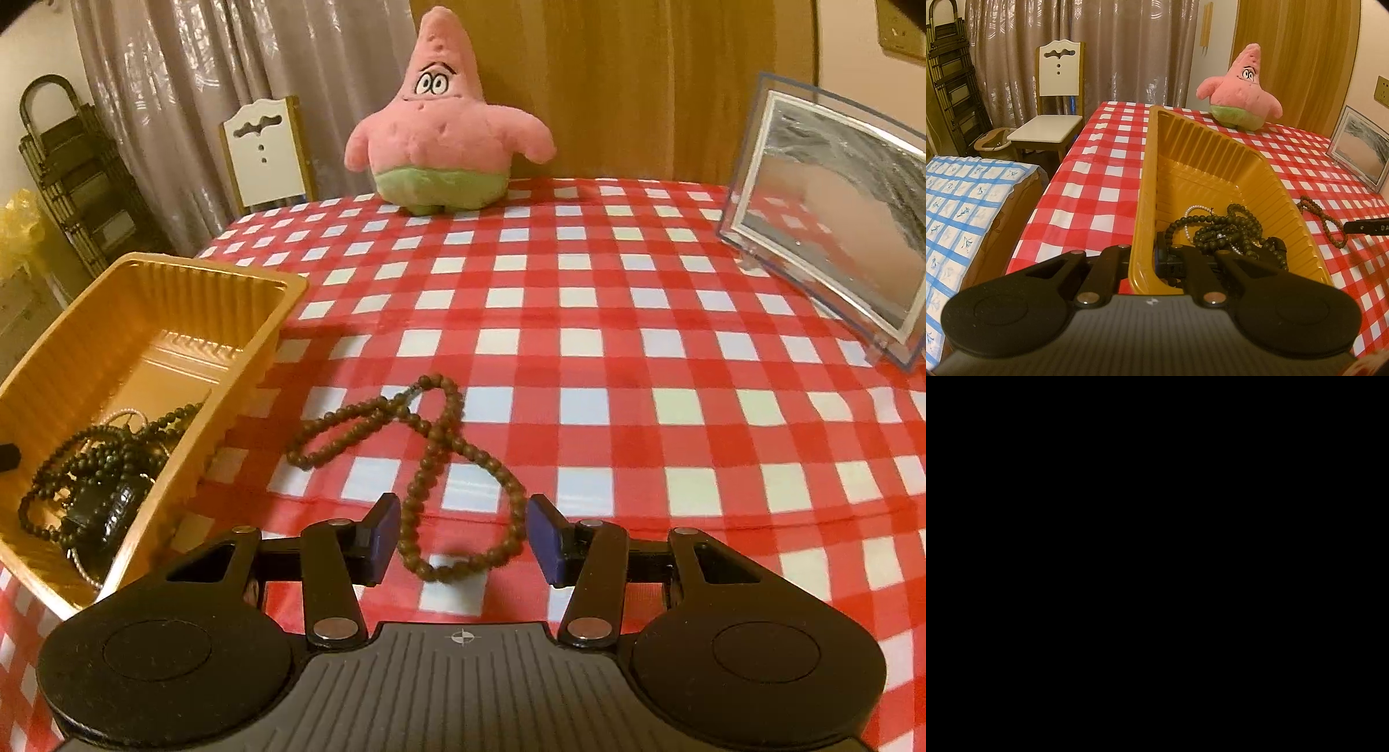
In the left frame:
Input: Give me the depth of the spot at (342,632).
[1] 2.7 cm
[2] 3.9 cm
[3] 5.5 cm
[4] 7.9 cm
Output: [3] 5.5 cm
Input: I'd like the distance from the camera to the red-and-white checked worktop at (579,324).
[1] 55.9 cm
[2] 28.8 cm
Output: [2] 28.8 cm
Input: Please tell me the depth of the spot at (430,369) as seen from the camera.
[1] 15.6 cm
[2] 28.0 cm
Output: [2] 28.0 cm
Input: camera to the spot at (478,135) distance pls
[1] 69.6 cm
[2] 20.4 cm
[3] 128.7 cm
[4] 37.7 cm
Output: [4] 37.7 cm
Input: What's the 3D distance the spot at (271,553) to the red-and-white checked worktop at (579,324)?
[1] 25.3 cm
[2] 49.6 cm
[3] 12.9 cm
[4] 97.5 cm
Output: [1] 25.3 cm
